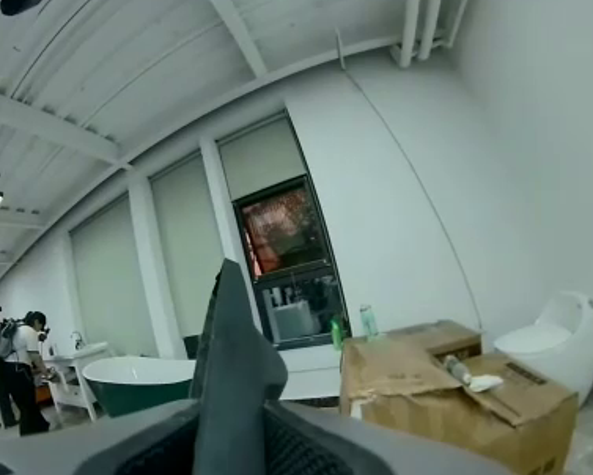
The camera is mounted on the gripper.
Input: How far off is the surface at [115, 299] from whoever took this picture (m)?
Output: 2.155 m
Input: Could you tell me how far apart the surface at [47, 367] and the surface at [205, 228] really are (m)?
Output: 2.663 m
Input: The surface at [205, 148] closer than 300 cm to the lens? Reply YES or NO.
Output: YES
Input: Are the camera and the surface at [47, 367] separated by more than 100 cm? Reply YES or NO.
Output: YES
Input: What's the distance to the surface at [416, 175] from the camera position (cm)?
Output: 173.6 cm
